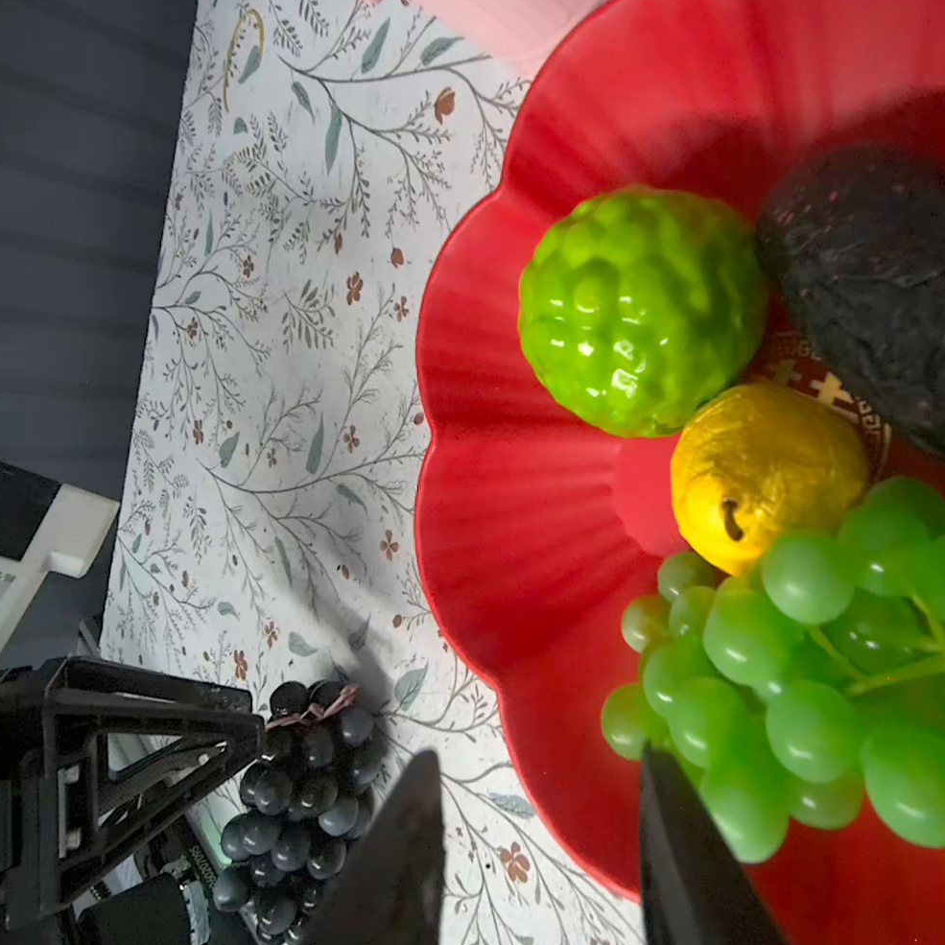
**Need to move the gripper away from the small yellow plastic fruit at [772, 472] — which way sideways should it go?**
left

**Does a 130 mm forward stroke of the gripper leave the fingertips short of the small yellow plastic fruit at [772, 472]? (Y/N)**
N

